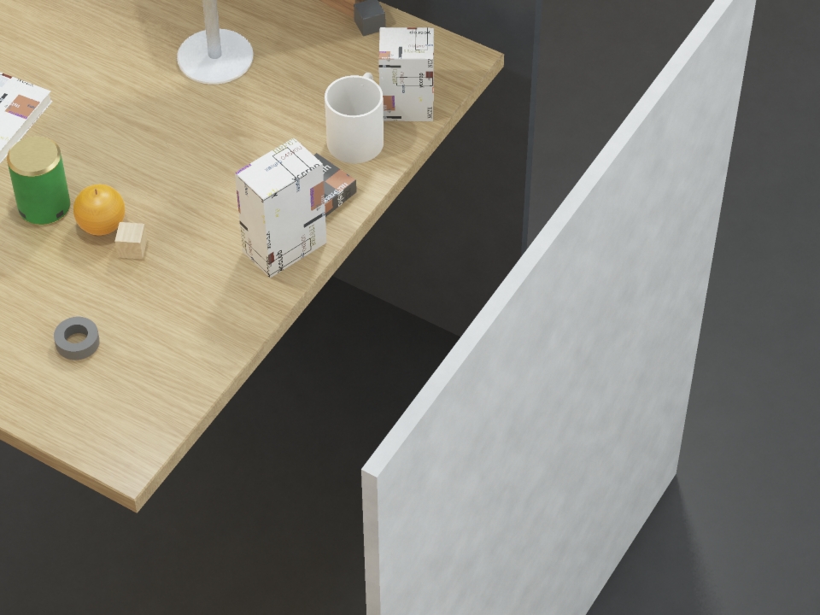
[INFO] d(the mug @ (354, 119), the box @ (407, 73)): 0.11 m.
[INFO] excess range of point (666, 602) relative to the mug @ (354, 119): 0.59 m.
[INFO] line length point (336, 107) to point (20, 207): 0.47 m.
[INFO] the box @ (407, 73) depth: 3.02 m.
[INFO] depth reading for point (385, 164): 3.04 m.
